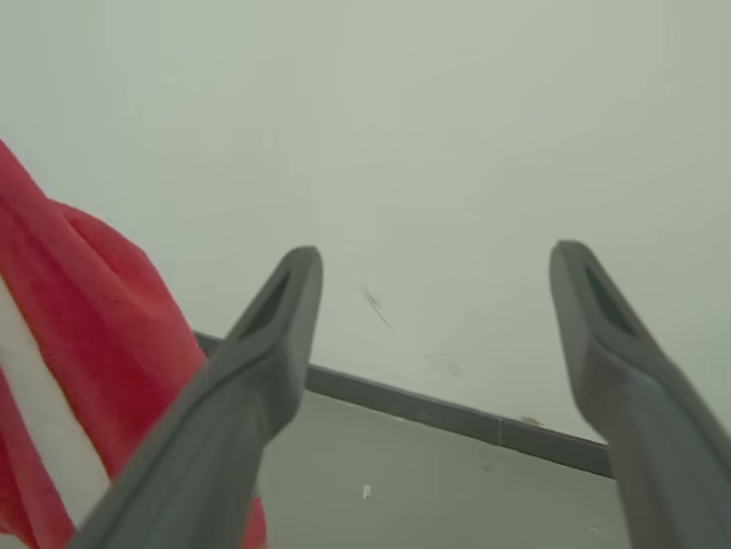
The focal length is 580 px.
Operator: distance camera the spot at pixel <415, 255>
Robot: About 53.4 centimeters
Operator: distance camera the spot at pixel <253, 104>
Robot: About 54.0 centimeters
Operator: distance camera the spot at pixel <470, 265>
Robot: About 51.8 centimeters
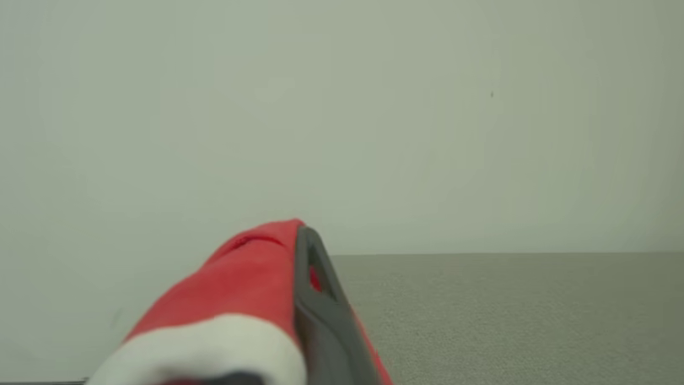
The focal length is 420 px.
Operator: distance camera the spot at pixel <88, 128>
Robot: About 53.2 centimeters
Operator: distance camera the spot at pixel <242, 81>
Robot: About 56.2 centimeters
Operator: distance camera the spot at pixel <183, 201>
Robot: About 58.6 centimeters
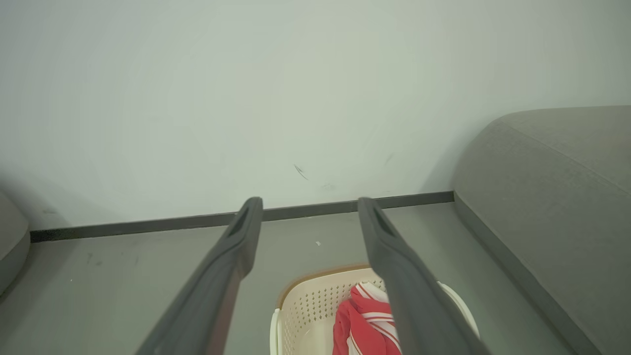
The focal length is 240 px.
Operator: distance camera the spot at pixel <73, 226>
Robot: About 67.2 centimeters
Operator: distance camera the spot at pixel <276, 256>
Robot: About 62.7 centimeters
Operator: distance camera the spot at pixel <129, 129>
Robot: About 54.7 centimeters
